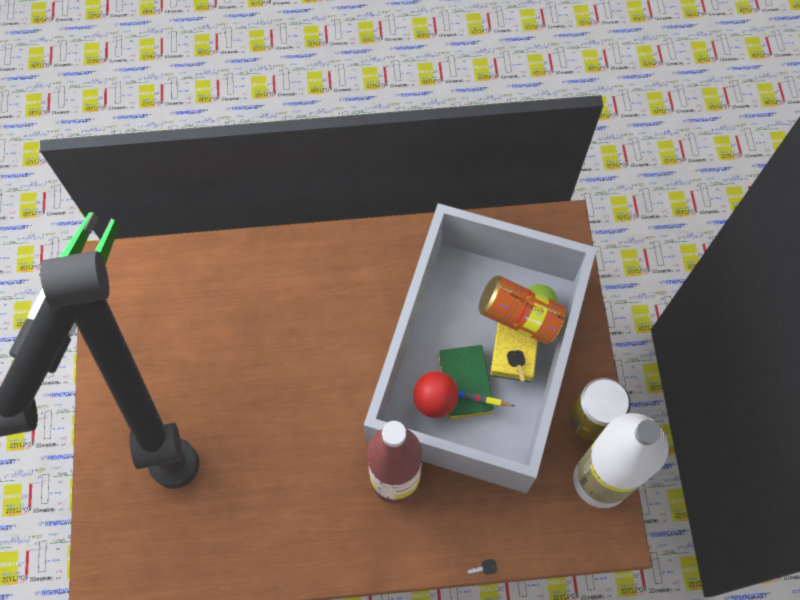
[request] Find the depth of the sponge at pixel (467, 379).
a. 0.72 m b. 0.33 m c. 0.16 m d. 1.54 m
[reply] d
[request] Depth reading at the spot at pixel (584, 105)?
a. 0.71 m b. 0.15 m c. 1.56 m d. 0.32 m
[reply] c
[request] what is distance of the spot at pixel (709, 155) to the camera
a. 4.48 m b. 2.61 m
[reply] b
[request] How long would a straight line from the sponge at pixel (467, 379) to the can at pixel (598, 407) be?
a. 0.22 m b. 0.47 m
[reply] a
[request] Find the depth of the can at pixel (598, 407).
a. 11.05 m b. 1.44 m c. 5.61 m d. 2.84 m
[reply] b
[request] Work out how much farther the spot at pixel (28, 291) lies from the camera than the spot at pixel (529, 418) does.
a. 1.74 m b. 0.92 m
[reply] b
